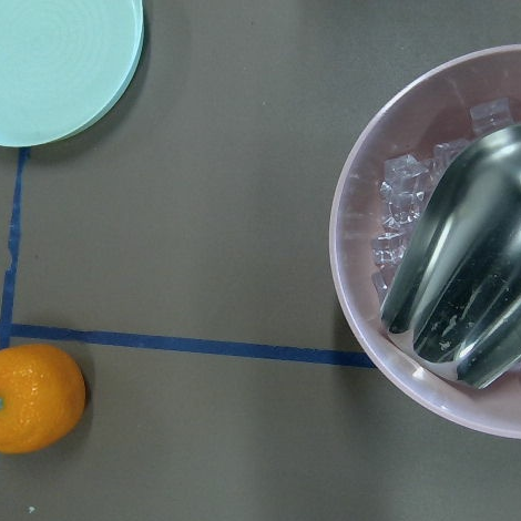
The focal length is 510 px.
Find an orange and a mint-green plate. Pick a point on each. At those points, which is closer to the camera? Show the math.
Orange: pixel (24, 399), depth ~ 33.4 cm
Mint-green plate: pixel (47, 65), depth ~ 40.3 cm
Compare the depths: 33.4 < 40.3
Closer: orange
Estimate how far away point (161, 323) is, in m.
0.380
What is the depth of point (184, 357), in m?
0.375
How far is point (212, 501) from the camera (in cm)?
36.5
